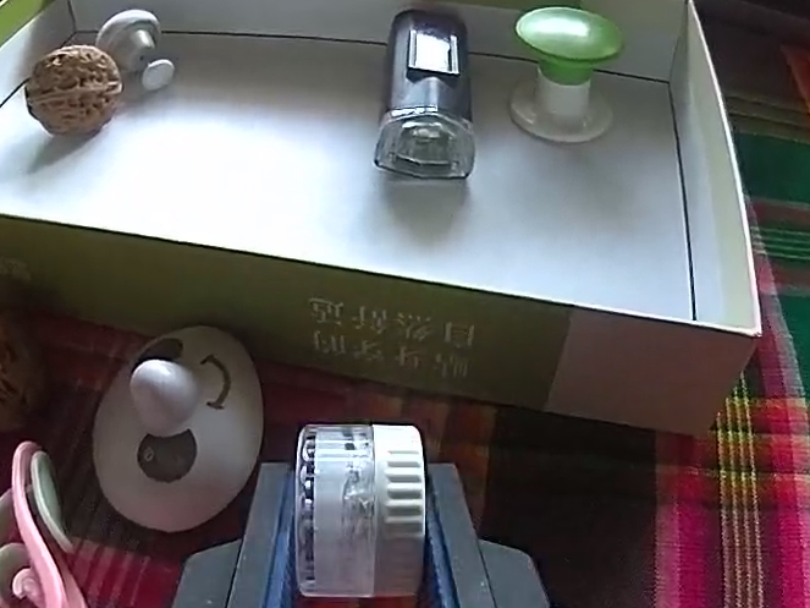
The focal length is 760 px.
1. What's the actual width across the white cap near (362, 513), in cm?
1.9
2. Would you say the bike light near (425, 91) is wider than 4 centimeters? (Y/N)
N.
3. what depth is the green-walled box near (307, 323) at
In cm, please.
15.4
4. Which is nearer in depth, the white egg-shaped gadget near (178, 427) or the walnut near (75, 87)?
white egg-shaped gadget
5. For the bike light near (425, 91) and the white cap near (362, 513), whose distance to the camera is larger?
bike light
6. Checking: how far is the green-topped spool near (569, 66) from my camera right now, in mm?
200
